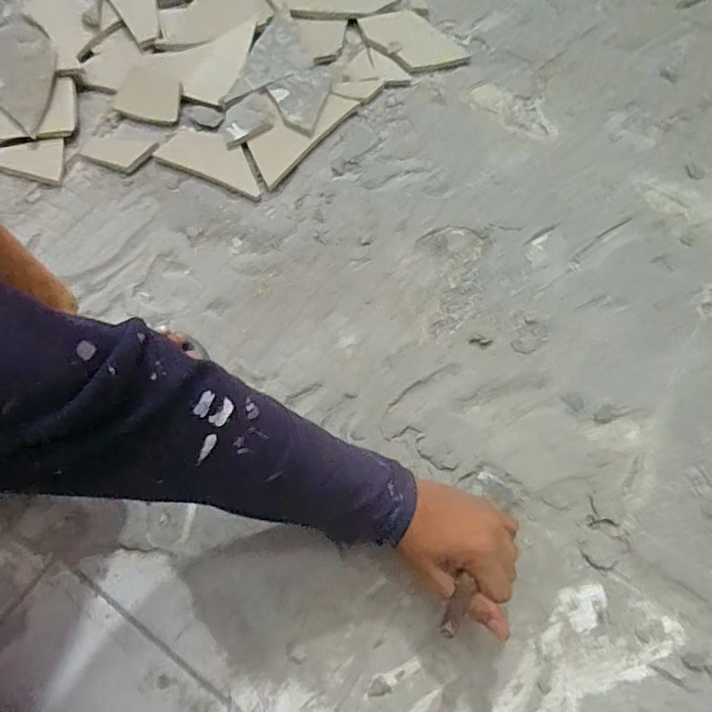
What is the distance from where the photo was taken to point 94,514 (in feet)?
1.681

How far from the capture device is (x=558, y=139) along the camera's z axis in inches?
28.97

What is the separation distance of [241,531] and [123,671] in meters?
0.156

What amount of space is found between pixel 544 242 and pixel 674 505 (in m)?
0.338

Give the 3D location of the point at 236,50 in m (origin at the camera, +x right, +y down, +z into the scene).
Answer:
(-0.174, -0.445, 0.752)

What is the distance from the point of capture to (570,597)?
49.7cm

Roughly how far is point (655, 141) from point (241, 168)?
59.1 centimetres

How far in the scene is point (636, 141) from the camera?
2.431 feet

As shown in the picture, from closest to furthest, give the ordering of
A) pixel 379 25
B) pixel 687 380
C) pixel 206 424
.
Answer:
pixel 206 424 → pixel 687 380 → pixel 379 25

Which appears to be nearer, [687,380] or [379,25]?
[687,380]

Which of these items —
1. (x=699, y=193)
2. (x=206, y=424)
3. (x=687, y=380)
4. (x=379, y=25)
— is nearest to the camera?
(x=206, y=424)

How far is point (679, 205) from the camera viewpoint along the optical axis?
27.36 inches

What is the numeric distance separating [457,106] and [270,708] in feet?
2.568

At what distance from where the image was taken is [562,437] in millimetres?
555

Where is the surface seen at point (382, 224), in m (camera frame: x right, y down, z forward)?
(0.034, -0.169, 0.663)

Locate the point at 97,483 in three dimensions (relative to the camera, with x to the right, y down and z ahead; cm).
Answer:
(-16.2, 8.0, 32.0)

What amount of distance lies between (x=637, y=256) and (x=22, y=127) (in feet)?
2.725

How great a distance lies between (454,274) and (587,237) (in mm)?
187

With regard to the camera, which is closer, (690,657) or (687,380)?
(690,657)

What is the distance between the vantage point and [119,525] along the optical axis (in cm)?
50.9

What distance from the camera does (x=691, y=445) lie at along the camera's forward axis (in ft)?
1.819

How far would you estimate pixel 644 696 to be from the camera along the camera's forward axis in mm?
464

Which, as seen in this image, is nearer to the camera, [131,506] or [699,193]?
[131,506]
